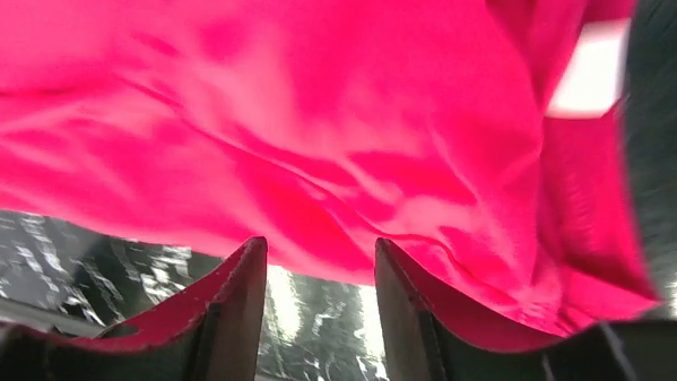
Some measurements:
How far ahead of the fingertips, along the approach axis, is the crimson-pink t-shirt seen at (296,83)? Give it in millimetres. 61 millimetres
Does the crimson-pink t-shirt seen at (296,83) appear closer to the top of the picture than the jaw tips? yes
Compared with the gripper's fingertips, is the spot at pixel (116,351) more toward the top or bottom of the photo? bottom
